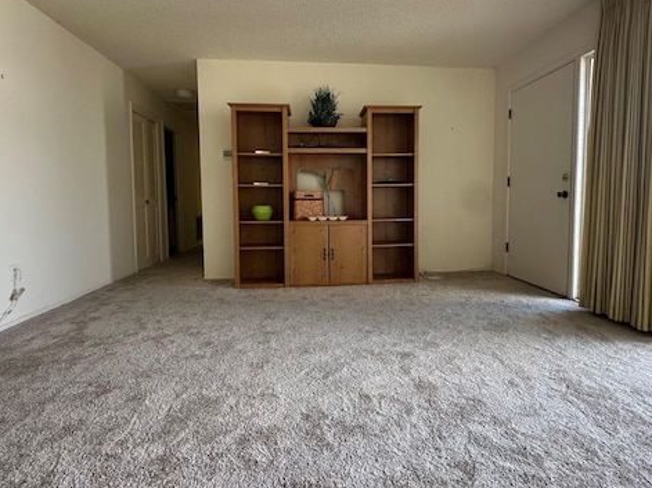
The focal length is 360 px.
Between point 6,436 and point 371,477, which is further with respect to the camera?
point 6,436

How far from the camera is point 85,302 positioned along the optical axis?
3308 millimetres

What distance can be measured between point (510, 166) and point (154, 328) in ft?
12.4

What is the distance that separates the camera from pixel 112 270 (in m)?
4.10

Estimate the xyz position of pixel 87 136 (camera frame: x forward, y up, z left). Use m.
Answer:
(3.59, 1.07, 2.31)

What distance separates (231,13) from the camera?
9.49ft

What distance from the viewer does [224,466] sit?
125 centimetres

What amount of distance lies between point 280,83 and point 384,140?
133cm

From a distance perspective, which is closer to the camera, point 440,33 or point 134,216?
point 440,33

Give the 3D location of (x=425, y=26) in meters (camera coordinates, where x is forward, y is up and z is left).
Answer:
(3.10, 1.95, -0.90)

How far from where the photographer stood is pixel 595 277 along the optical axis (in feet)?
8.60

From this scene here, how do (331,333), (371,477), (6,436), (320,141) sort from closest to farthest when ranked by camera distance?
1. (371,477)
2. (6,436)
3. (331,333)
4. (320,141)

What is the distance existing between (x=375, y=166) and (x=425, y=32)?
4.69 feet

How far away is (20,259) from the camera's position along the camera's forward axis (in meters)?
2.79

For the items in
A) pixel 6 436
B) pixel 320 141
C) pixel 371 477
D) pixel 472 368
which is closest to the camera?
pixel 371 477

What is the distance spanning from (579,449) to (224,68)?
167 inches

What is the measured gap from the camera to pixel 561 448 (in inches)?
50.1

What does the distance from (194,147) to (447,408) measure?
6.27 m

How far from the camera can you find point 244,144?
13.2 ft

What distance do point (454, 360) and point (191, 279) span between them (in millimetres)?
3078

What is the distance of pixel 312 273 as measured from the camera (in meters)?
3.82

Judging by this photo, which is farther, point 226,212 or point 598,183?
point 226,212

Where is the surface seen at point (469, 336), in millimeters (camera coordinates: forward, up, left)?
(2320, -579, -921)
